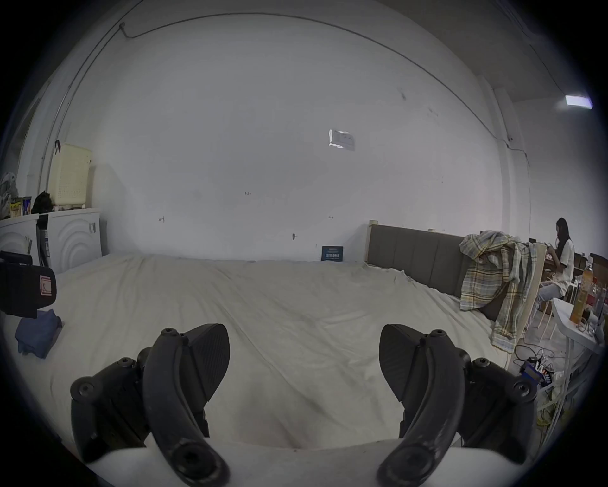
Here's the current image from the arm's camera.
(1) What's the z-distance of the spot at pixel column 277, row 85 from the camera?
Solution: 104.5 centimeters
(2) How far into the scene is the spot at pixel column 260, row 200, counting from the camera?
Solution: 117.8 centimeters
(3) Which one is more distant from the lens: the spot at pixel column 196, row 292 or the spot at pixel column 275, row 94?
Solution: the spot at pixel column 275, row 94
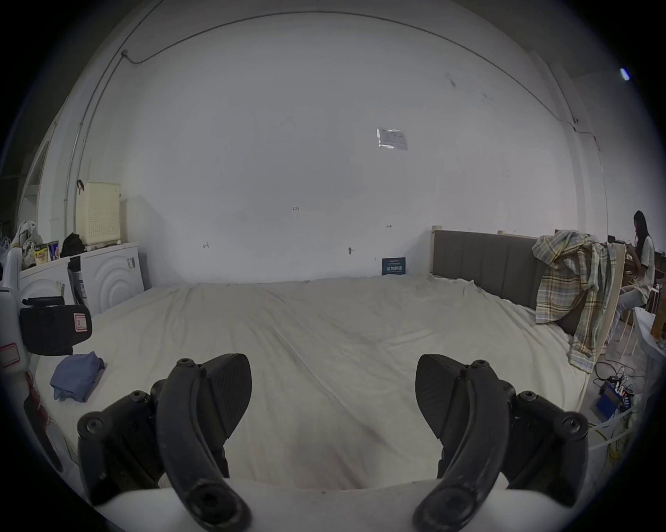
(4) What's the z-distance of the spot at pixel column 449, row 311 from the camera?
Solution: 64.9 centimeters
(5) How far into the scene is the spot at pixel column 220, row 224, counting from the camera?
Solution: 114.4 centimeters
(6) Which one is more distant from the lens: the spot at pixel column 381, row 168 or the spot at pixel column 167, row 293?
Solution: the spot at pixel column 381, row 168
